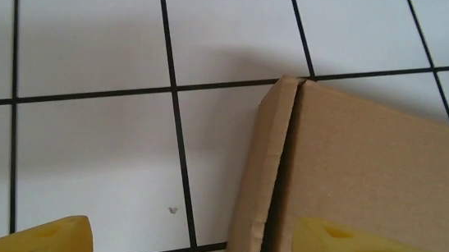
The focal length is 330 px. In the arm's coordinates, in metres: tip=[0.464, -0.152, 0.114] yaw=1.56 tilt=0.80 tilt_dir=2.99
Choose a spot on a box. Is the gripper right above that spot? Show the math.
Box: pixel (337, 157)
Spot straight below the gripper: (164, 229)
Error right in the picture ≈ 0.080 m
Error up in the picture ≈ 0.034 m
Picture right, in the arm's axes = (cos(yaw), sin(yaw)) = (cos(1.56), sin(1.56)) = (0.011, 1.000)
Picture up, in the arm's axes = (-sin(yaw), cos(yaw)) = (-1.000, 0.011)
Move = error right × picture right + error up × picture up = 0.080 × (0.011, 1.000) + 0.034 × (-1.000, 0.011) = (-0.033, 0.080) m
Goal = tip + move = (0.464, -0.152) + (-0.033, 0.080) = (0.431, -0.072) m
Length of the move = √((-0.033)² + 0.080²) = 0.087 m
Lined up (within 0.02 m)? 0.087 ≥ 0.02, so no
